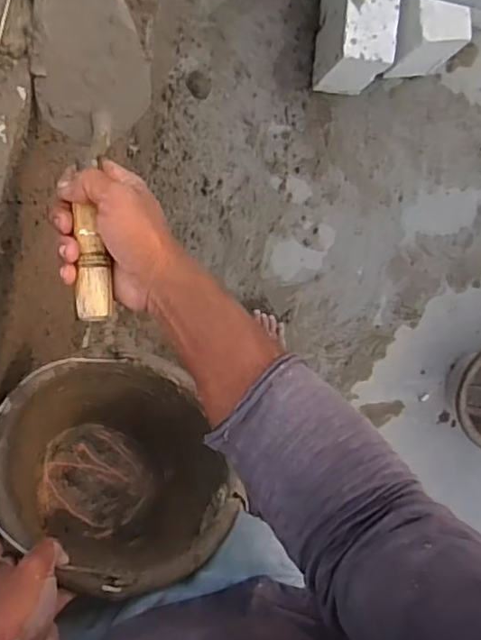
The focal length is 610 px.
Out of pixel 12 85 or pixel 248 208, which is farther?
pixel 248 208

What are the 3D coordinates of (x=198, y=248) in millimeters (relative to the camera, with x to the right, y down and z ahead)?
(-93, -153, 1299)

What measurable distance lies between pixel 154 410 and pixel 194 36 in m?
0.85

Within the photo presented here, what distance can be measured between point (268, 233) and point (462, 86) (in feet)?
1.70

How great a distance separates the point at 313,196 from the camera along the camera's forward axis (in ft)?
4.37

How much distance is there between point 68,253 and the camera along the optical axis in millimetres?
460

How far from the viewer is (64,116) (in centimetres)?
50.9

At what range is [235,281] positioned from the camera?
1.32 metres

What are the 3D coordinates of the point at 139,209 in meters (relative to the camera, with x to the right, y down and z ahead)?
(-0.073, -0.079, 0.436)

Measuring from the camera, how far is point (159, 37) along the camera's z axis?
1230mm

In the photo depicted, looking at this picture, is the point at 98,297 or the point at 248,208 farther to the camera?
the point at 248,208

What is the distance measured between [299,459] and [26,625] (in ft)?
0.83

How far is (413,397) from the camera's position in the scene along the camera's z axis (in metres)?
1.38

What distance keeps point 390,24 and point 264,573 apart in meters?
0.98

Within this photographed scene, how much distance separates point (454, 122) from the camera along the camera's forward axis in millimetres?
1350

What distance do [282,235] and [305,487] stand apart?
98.0 centimetres

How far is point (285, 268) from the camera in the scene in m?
1.34

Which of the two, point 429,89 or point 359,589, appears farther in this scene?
point 429,89

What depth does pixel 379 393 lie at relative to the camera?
136.9 cm

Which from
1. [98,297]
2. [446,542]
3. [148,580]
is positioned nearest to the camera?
[446,542]

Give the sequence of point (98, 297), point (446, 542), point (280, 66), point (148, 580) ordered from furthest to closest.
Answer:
point (280, 66) > point (148, 580) > point (98, 297) > point (446, 542)

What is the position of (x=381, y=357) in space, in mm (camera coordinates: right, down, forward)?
(310, 84, 1367)

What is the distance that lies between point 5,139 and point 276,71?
90.7cm
